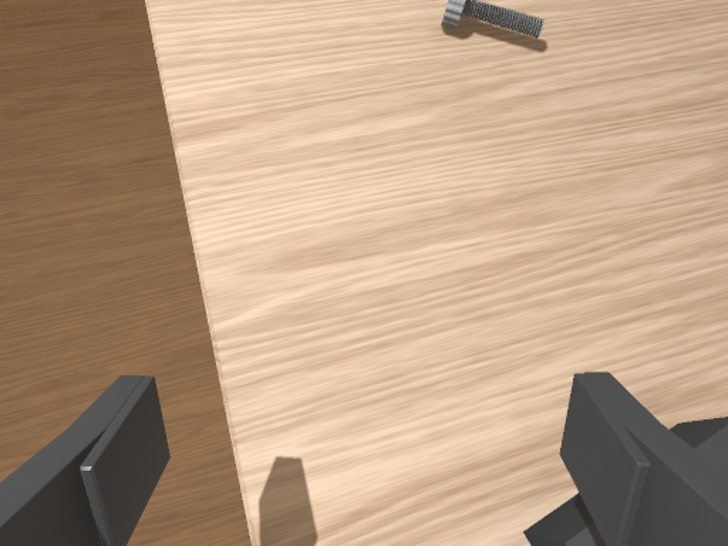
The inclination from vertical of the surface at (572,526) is 0°.
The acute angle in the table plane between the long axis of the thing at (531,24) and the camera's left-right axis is 15°.
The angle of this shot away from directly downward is 23°.
